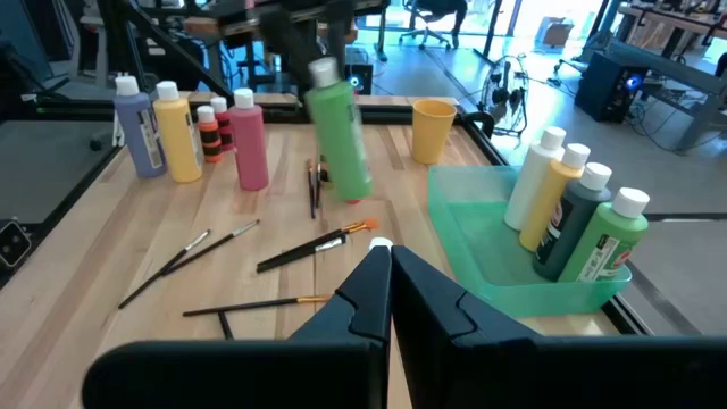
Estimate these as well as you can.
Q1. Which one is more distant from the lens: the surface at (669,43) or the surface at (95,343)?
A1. I think the surface at (669,43).

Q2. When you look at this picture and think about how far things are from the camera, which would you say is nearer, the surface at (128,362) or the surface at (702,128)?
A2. The surface at (128,362), by the look of it.

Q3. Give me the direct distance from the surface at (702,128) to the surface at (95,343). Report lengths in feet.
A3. Straight line: 12.0 ft.

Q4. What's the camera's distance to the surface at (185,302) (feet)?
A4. I'd say 1.4 ft.

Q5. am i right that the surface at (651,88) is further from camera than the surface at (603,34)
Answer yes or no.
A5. No.

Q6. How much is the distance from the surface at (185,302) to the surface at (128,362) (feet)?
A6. It's about 1.5 ft.

